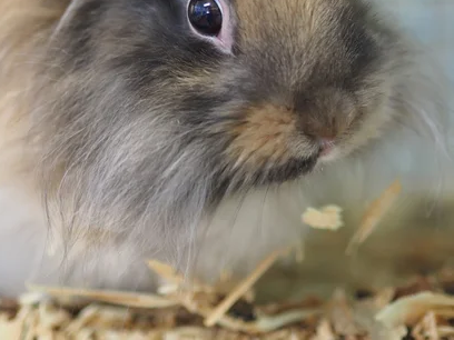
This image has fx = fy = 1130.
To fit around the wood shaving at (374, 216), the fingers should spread 4 mm.
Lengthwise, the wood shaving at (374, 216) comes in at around 24 mm.
